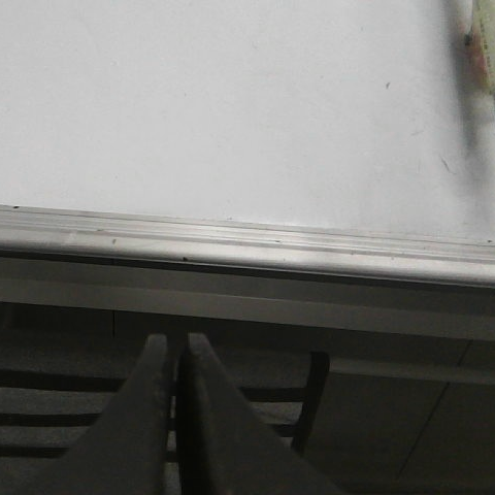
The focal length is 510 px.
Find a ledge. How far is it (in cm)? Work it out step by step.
Position in the image: (177, 242)
Edge pixels: (174, 259), (177, 218)
Size in the image = sqrt((177 - 174)^2 + (259 - 218)^2) = 41 px
Actual size ≈ 2.0 cm
Depth = focal length * actual size / size in the image = 510 * 2.0 / 41 = 24.9 cm
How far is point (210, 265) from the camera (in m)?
0.24
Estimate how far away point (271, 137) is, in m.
0.24
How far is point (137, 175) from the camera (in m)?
0.24
